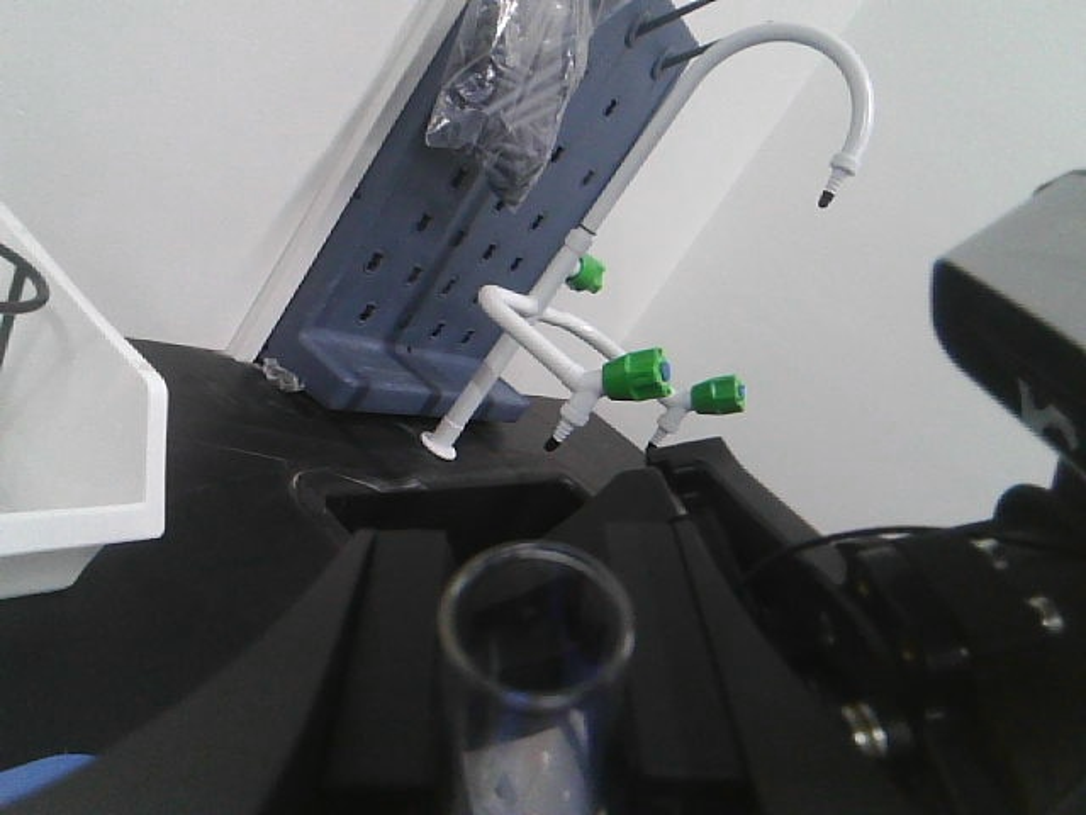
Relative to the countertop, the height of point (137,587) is 0 millimeters.
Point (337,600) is 255 millimeters above the countertop.
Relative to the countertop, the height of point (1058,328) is 327 millimeters.
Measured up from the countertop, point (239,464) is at 0 millimeters.
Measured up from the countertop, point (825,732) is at 281 millimeters.
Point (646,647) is 274 millimeters above the countertop.
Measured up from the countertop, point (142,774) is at 252 millimeters.
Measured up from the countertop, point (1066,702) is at 287 millimeters.
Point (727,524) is 258 millimeters above the countertop.
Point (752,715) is 278 millimeters above the countertop.
